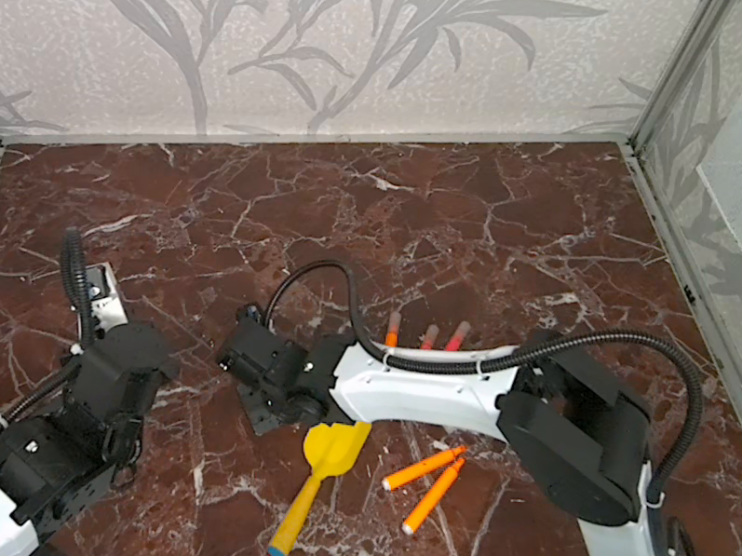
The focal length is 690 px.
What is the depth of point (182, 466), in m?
0.875
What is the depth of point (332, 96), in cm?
121.6
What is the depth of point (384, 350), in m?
0.619
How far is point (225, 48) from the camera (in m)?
1.140
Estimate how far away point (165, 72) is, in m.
1.167
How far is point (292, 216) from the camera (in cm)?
113.6
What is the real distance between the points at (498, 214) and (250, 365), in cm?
59.5
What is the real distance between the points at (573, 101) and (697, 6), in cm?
23.9
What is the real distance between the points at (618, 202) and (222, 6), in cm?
73.6
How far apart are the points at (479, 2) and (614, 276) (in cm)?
47.4
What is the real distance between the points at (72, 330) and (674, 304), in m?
0.897
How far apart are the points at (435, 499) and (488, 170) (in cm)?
57.8
